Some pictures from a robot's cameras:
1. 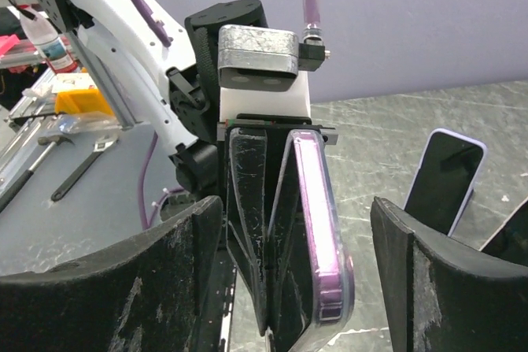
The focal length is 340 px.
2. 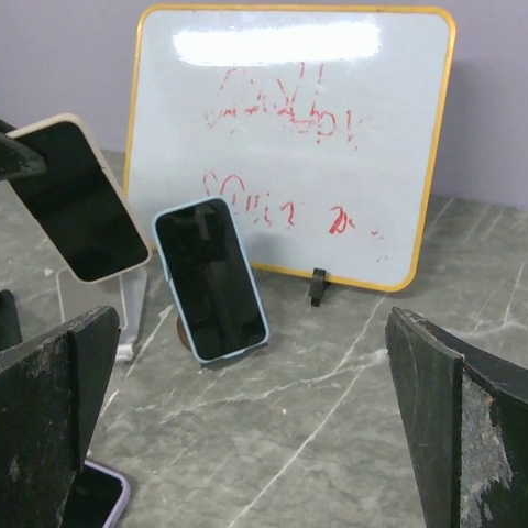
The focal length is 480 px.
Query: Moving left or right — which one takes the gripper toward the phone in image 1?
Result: right
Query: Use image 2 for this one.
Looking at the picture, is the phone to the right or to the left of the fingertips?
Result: left
